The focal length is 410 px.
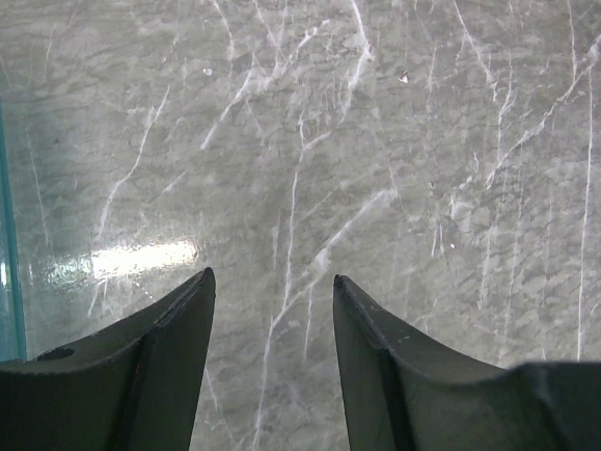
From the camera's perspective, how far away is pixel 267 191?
1.079 feet

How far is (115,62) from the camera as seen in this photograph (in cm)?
31.7

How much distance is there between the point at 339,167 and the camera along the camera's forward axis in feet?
1.142

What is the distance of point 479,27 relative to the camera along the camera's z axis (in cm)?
41.1

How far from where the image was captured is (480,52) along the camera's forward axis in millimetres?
406

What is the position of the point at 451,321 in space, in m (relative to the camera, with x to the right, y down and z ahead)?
(0.129, 0.082, 0.349)

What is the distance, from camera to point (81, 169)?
0.297m

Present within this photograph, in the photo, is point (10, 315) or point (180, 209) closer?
point (10, 315)

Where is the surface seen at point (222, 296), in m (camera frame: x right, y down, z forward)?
(-0.059, 0.054, 0.306)

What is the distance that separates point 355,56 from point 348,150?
9.0 cm

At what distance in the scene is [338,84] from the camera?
36.1 centimetres

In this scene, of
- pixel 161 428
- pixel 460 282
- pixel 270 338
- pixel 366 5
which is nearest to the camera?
pixel 161 428

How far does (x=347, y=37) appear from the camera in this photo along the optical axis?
37.2 centimetres

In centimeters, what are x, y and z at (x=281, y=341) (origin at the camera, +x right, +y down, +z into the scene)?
(-1.4, 8.9, 31.1)

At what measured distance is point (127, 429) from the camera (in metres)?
0.075

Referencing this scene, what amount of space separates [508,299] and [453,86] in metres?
0.204

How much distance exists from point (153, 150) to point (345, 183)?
0.157m

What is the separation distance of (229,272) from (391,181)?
0.160 meters

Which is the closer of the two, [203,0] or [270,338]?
[270,338]

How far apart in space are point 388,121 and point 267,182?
126 millimetres

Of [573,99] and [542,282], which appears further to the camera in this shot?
[573,99]

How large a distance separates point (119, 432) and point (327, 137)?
30.5cm

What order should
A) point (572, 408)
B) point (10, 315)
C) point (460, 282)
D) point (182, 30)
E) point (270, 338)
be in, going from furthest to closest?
1. point (460, 282)
2. point (182, 30)
3. point (270, 338)
4. point (10, 315)
5. point (572, 408)
